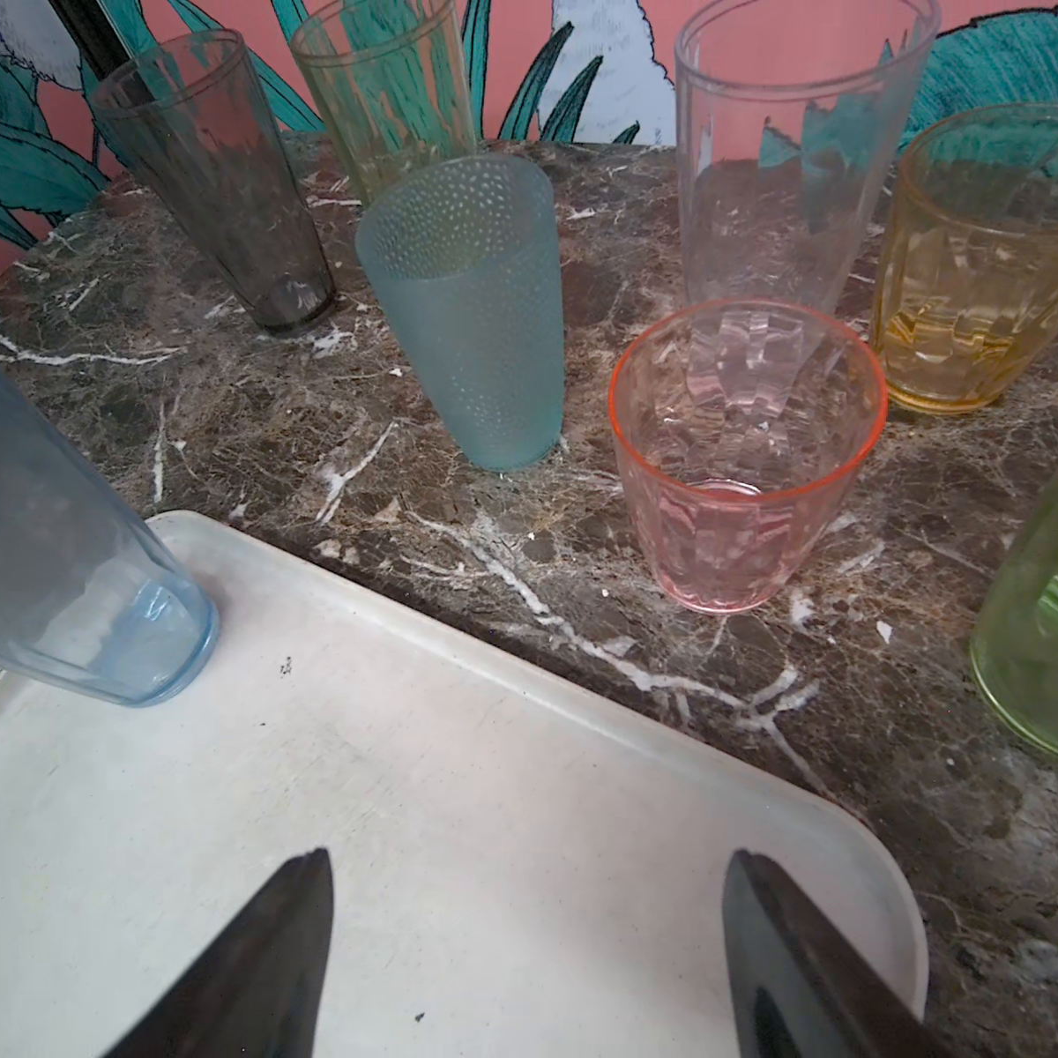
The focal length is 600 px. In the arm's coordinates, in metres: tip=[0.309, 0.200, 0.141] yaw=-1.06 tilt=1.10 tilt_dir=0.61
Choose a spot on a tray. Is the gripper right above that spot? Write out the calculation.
Tray: pixel (526, 824)
Where the gripper would land: (590, 949)
Error right in the image ≈ -0.021 m
Error up in the image ≈ 0.037 m
Image right, in the arm's axes = (cos(yaw), sin(yaw)) = (cos(-1.06), sin(-1.06)) = (0.489, -0.872)
Image up, in the arm's axes = (-sin(yaw), cos(yaw)) = (0.872, 0.489)
Move = error right · image right + error up · image up = -0.021 · (0.489, -0.872) + 0.037 · (0.872, 0.489) = (0.022, 0.036) m
Target = tip + move = (0.309, 0.200) + (0.022, 0.036) = (0.331, 0.236) m
Distance to move = √(0.022² + 0.036²) = 0.042 m
Lined up (within 0.02 m)? 0.042 ≥ 0.02, so no
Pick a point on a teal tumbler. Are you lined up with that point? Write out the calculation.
Teal tumbler: pixel (456, 240)
Where the gripper would land: (590, 949)
Error right in the image ≈ -0.034 m
Error up in the image ≈ 0.247 m
Image right, in the arm's axes = (cos(yaw), sin(yaw)) = (cos(-1.06), sin(-1.06)) = (0.489, -0.872)
Image up, in the arm's axes = (-sin(yaw), cos(yaw)) = (0.872, 0.489)
Move = error right · image right + error up · image up = -0.034 · (0.489, -0.872) + 0.247 · (0.872, 0.489) = (0.199, 0.150) m
Target = tip + move = (0.309, 0.200) + (0.199, 0.150) = (0.508, 0.350) m
Distance to move = √(0.199² + 0.150²) = 0.249 m
Lined up (within 0.02 m)? 0.249 ≥ 0.02, so no
